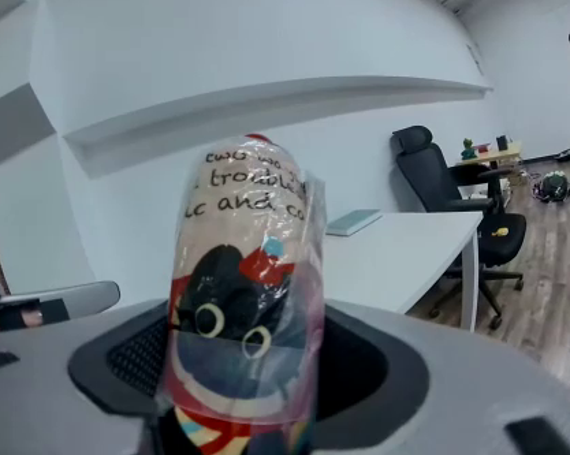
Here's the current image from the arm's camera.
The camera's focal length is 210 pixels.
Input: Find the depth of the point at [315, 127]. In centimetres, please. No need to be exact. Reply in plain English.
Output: The point at [315, 127] appears at a camera distance of 103 centimetres.
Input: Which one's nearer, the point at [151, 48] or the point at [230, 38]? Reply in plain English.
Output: In the comparison between the point at [151, 48] and the point at [230, 38], the closer to the camera is the point at [151, 48].
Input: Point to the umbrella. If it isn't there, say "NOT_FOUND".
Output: [242, 358]
